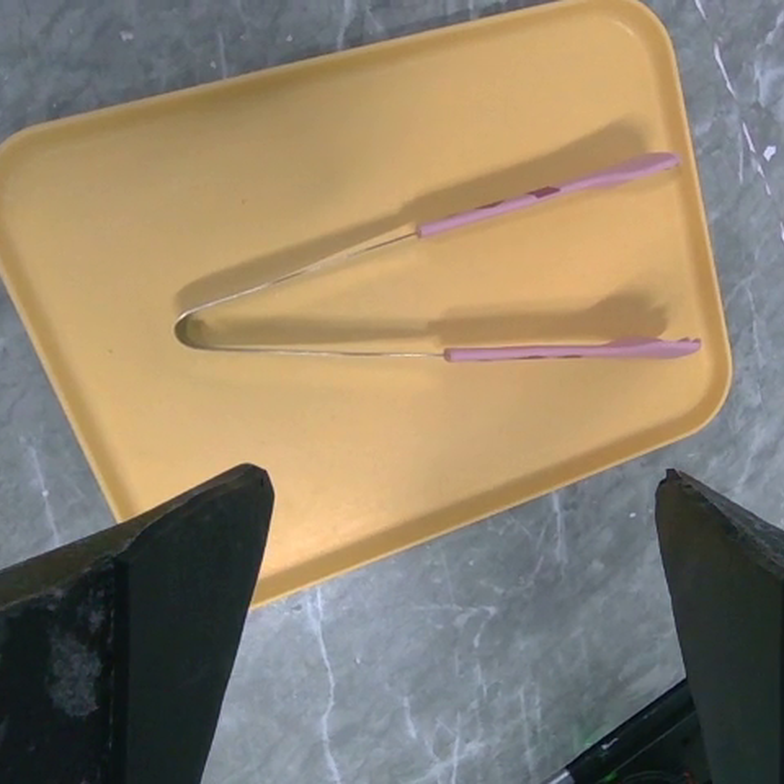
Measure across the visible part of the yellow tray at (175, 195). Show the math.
Real size ~ 31.4 cm
Edges: (55, 386), (706, 229)
Size in pixels = sqrt((706 - 55)**2 + (386 - 229)**2) = 670 px
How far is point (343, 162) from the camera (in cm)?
31.2
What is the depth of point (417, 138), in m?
0.318
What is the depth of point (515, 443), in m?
0.363
